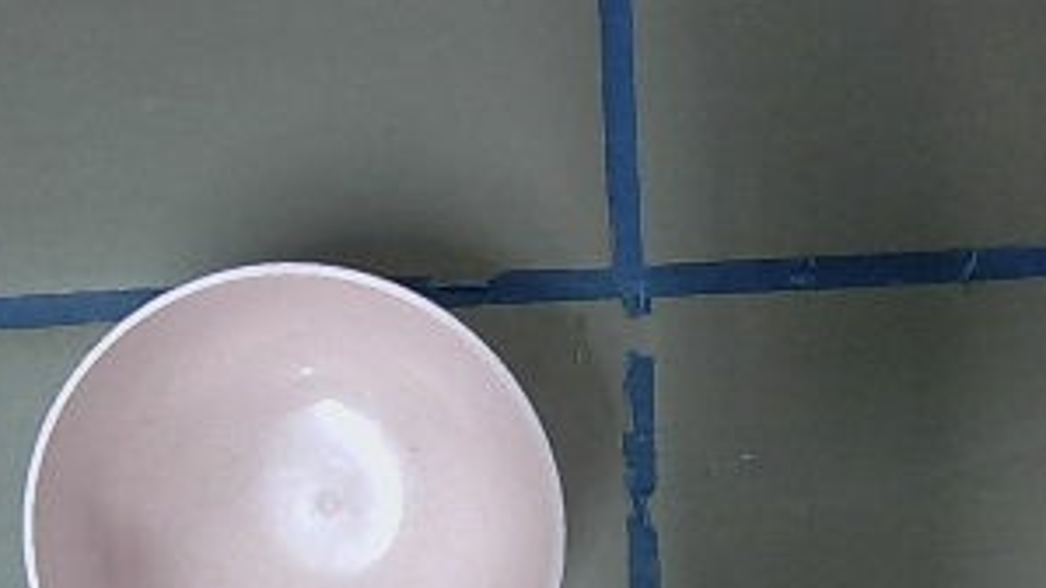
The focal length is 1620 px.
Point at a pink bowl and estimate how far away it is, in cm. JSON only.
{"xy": [295, 505], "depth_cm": 50.3}
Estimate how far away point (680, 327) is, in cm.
50.2
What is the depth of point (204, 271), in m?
0.500
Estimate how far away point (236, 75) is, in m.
0.491
